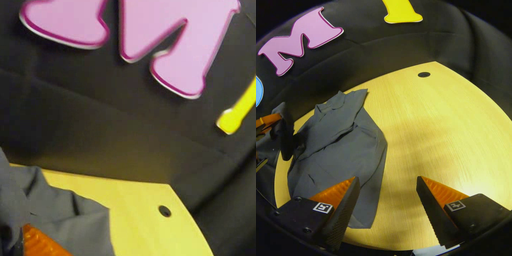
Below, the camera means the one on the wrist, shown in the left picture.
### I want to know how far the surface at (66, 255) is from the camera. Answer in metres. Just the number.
0.090

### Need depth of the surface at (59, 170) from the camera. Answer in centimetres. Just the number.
47.8

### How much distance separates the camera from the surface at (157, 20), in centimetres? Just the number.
28.7

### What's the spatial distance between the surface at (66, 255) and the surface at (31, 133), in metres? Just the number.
0.307

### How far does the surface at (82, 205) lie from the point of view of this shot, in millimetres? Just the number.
432

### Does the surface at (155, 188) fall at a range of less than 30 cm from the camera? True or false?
False

